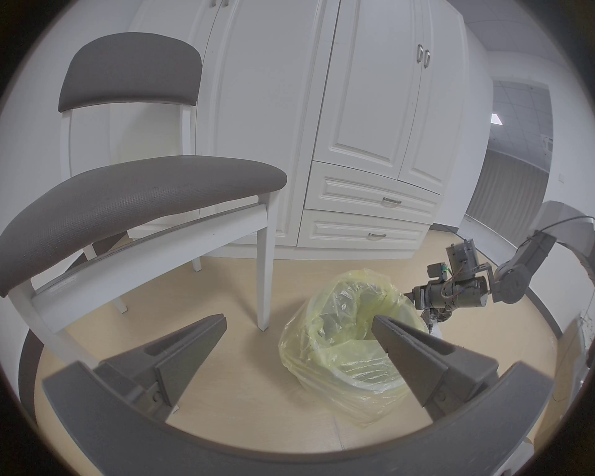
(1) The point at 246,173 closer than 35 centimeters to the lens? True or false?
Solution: true
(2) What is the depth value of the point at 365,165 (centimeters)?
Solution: 56 centimeters
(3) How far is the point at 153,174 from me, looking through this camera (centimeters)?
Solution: 12 centimeters
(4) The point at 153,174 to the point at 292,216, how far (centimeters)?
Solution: 52 centimeters
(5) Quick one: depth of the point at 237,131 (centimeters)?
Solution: 43 centimeters
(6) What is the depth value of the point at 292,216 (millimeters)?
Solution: 627 millimeters
